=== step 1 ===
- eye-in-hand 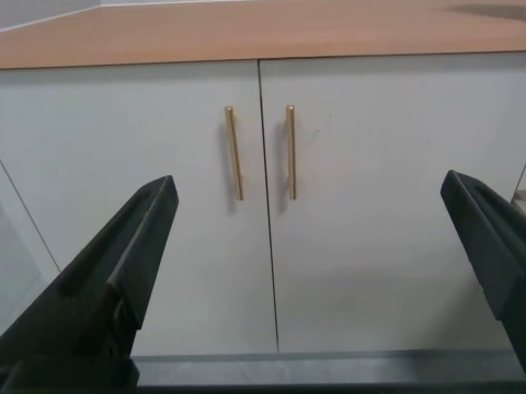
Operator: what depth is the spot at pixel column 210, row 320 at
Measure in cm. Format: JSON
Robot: {"result_cm": 71.7}
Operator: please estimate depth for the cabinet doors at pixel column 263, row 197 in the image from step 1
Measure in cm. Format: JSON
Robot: {"result_cm": 54.2}
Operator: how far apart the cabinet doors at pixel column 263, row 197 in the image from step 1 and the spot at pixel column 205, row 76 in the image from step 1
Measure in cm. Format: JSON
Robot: {"result_cm": 19.1}
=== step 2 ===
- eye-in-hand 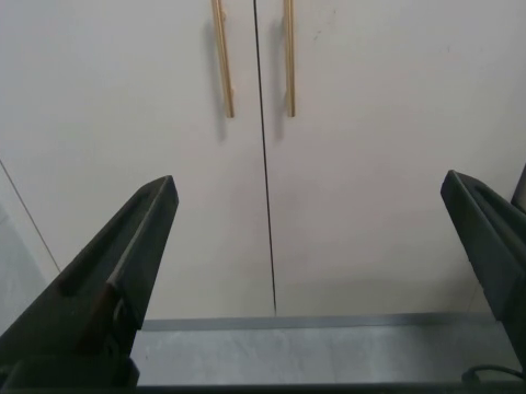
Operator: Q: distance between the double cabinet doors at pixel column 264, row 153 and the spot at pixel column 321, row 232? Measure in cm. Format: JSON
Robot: {"result_cm": 16.8}
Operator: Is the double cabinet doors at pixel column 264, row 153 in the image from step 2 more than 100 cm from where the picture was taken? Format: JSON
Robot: {"result": false}
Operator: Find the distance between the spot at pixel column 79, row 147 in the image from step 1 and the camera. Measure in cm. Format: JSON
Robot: {"result_cm": 50.7}
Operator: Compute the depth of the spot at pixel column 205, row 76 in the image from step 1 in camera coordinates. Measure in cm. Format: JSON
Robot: {"result_cm": 44.2}
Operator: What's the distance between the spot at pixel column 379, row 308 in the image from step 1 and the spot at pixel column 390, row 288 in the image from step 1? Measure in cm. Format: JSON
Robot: {"result_cm": 6.0}
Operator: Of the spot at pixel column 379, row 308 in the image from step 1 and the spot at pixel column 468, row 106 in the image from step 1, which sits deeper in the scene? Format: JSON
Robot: {"result": "spot at pixel column 379, row 308 in the image from step 1"}
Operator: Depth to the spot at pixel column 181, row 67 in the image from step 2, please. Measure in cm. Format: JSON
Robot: {"result_cm": 44.1}
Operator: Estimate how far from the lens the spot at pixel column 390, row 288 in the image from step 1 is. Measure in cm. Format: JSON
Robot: {"result_cm": 65.1}
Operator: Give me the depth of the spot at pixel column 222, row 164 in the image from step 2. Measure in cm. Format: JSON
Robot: {"result_cm": 51.5}
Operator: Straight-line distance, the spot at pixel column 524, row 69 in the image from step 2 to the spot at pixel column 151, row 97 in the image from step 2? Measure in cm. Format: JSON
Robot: {"result_cm": 46.7}
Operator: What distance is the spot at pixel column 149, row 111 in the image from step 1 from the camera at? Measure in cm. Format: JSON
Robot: {"result_cm": 47.1}
